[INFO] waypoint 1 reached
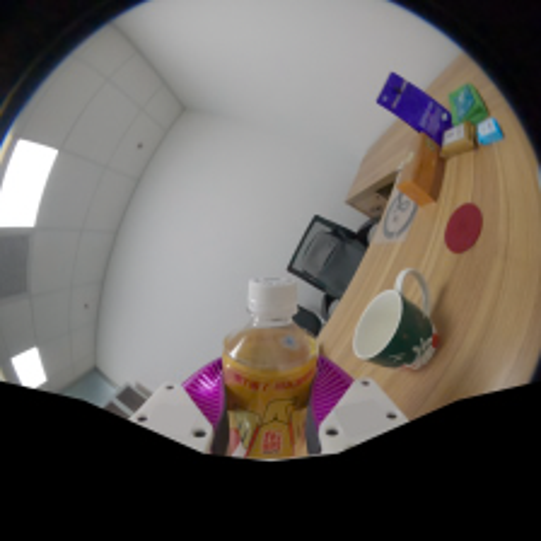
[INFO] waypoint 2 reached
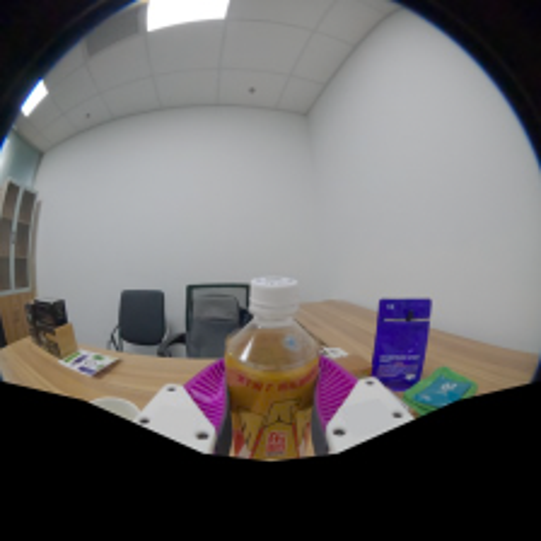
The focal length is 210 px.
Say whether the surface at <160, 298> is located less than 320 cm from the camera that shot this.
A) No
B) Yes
B
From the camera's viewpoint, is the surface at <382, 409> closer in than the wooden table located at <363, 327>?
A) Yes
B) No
A
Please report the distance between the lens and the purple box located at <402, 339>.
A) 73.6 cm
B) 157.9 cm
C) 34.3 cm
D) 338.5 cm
C
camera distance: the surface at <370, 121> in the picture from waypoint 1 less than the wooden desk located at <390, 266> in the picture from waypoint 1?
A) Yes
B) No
B
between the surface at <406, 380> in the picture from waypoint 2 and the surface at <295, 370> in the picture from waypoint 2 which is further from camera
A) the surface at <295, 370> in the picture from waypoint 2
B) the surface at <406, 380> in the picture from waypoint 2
B
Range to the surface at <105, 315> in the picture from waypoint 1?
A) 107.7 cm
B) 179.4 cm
B
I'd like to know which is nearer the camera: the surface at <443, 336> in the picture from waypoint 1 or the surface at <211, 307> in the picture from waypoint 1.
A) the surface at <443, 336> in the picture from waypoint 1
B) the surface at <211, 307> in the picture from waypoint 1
A
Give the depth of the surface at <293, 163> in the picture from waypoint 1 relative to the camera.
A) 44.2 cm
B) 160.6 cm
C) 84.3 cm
B
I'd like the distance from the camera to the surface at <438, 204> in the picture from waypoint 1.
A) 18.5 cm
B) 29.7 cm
B
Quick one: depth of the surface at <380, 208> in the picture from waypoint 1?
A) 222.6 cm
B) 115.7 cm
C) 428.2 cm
B
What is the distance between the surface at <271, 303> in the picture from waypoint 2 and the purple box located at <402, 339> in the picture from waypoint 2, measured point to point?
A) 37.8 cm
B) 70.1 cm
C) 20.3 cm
A
